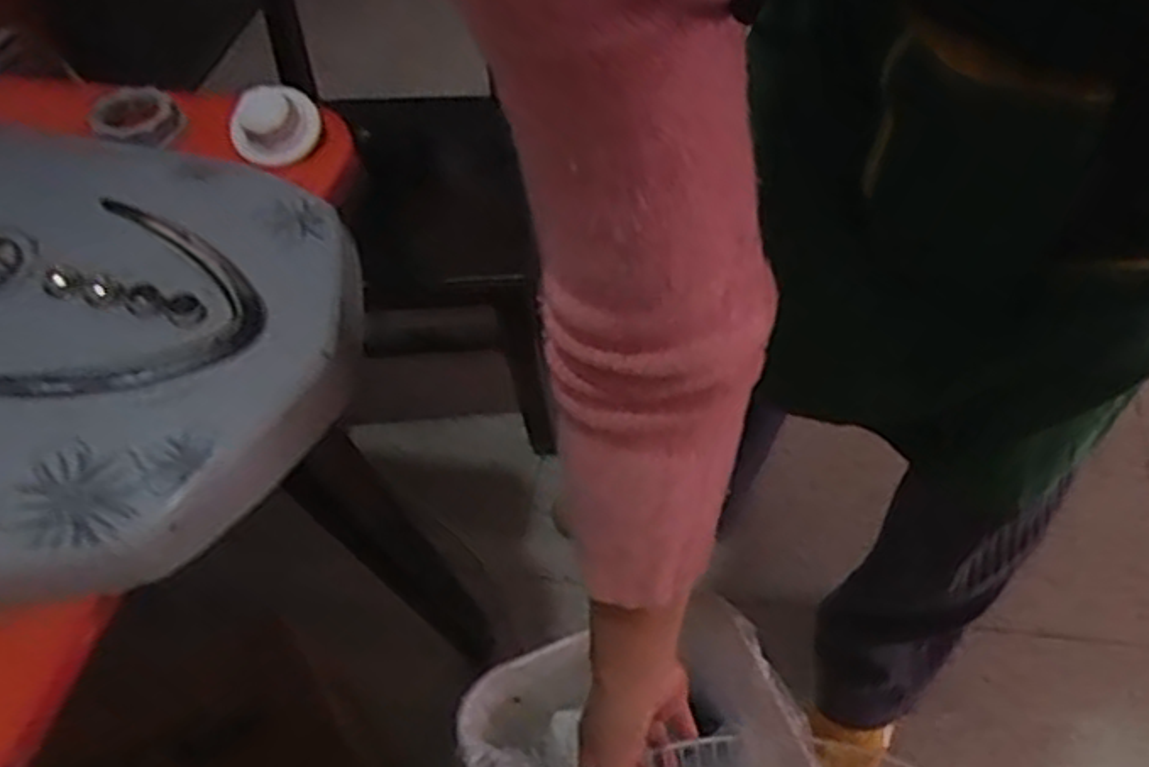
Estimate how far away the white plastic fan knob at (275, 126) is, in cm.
54.2
